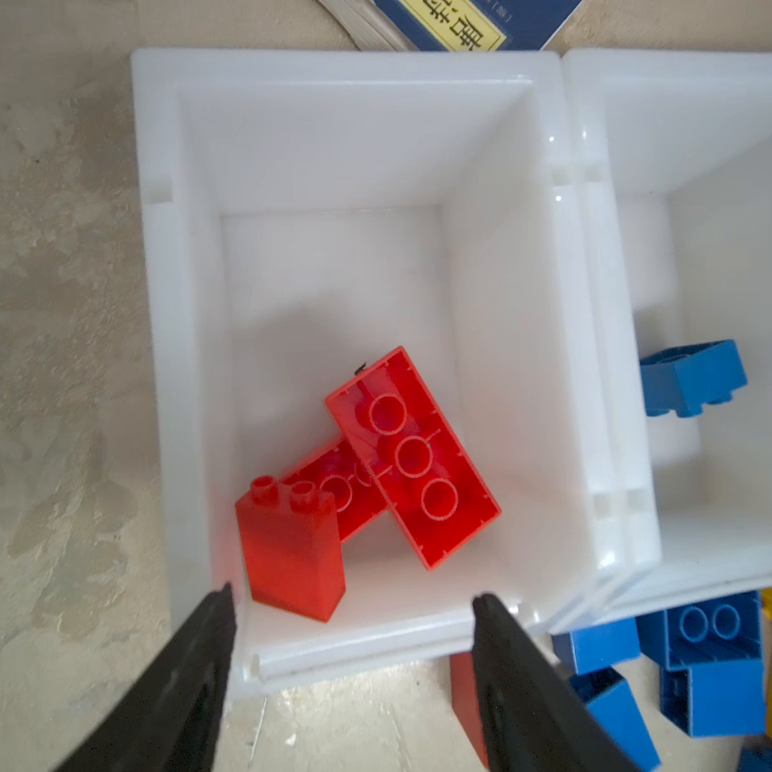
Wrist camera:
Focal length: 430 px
To come in line with the gripper, the containers @ (567, 201) has to travel across the image to the left.
Horizontal side of the red legos @ (410, 458) where the fingertips appear: left
Vertical direction in the photo, the red legos @ (410, 458) to the containers @ (567, 201): up.
